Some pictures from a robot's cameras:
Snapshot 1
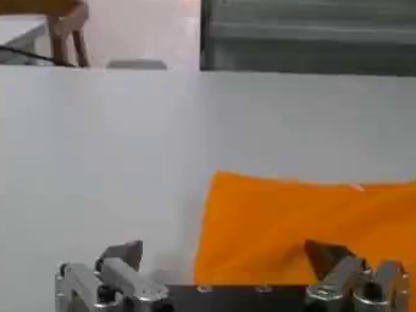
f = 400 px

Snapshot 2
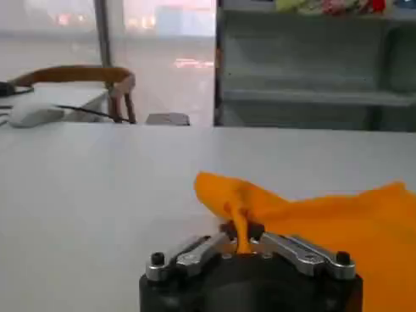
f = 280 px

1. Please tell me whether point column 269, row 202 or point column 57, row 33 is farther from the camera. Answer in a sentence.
Seen from the camera, of point column 269, row 202 and point column 57, row 33 the further one is point column 57, row 33.
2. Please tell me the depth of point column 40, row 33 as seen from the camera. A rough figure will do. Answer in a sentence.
In camera coordinates, point column 40, row 33 has a depth of 177 centimetres.
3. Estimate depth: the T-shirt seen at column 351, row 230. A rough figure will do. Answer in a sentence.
The estimated depth of the T-shirt seen at column 351, row 230 from the camera is 28 centimetres.
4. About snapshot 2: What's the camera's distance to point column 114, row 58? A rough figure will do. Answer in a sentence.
Point column 114, row 58 sits 180 centimetres from the camera.
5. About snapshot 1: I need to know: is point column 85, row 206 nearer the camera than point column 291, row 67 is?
Yes.
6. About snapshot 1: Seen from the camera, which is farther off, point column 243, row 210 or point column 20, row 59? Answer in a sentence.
Of point column 243, row 210 and point column 20, row 59, the one farther from the camera is point column 20, row 59.
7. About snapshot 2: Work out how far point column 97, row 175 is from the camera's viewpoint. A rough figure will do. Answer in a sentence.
The depth at point column 97, row 175 is 40 centimetres.
